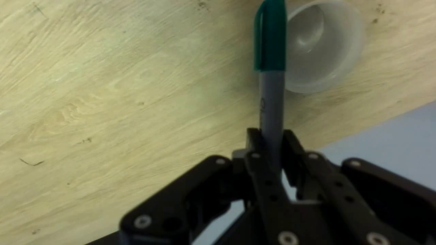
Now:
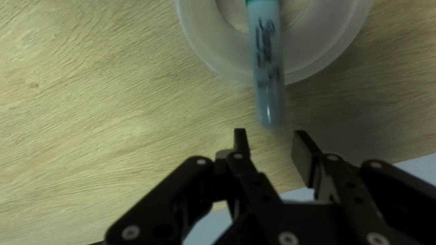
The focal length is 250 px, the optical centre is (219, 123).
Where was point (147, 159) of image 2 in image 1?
[211, 144]
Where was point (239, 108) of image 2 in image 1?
hidden
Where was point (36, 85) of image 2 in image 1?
[142, 103]
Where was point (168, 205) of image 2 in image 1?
on the gripper
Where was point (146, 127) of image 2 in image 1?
[214, 123]
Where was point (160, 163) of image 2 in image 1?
[220, 146]
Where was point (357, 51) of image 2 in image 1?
hidden
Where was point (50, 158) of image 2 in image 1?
[140, 152]
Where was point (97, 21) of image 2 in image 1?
[193, 60]
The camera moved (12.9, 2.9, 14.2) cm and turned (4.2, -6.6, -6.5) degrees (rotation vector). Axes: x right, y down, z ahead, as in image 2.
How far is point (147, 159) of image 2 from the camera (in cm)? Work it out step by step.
Same point in image 1: (211, 144)
Lens distortion: small
Without the rotation = (211, 144) rotated by (-4.2, 6.6, 6.5) degrees = (236, 163)
Disparity in x = 236 - 147 = 89 px
Pixels from centre = 236 - 219 = 17 px
Depth = (focal length * move right - pixels from centre * move ahead) / disparity = (250 * 12.9 - 17 * 14.2) / 89 = (3225 - 241.4) / 89 = 2983.6 / 89 = 33.5 cm
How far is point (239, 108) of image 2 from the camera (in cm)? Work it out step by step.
Same point in image 1: hidden, so can't triangulate
Depth by eye: about 27.8 cm
